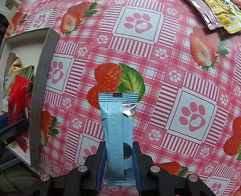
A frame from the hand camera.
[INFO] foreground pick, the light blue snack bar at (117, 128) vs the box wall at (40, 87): the light blue snack bar
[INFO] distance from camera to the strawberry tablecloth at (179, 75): 17.8 cm
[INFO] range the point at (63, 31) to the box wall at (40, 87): 12.8 cm
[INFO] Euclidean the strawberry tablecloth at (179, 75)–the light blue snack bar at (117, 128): 13.3 cm
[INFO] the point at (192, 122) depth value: 17.2 cm
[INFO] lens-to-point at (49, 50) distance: 20.5 cm
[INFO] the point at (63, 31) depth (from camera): 22.0 cm
